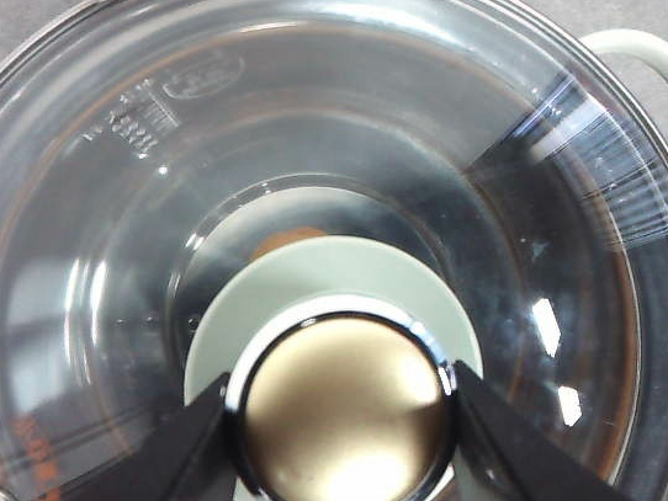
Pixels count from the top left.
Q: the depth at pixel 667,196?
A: 17.3 centimetres.
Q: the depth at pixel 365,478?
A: 10.5 centimetres.
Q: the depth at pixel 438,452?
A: 10.6 centimetres.
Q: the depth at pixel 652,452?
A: 18.0 centimetres.
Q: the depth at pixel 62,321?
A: 20.8 centimetres.
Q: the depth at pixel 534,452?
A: 8.7 centimetres.
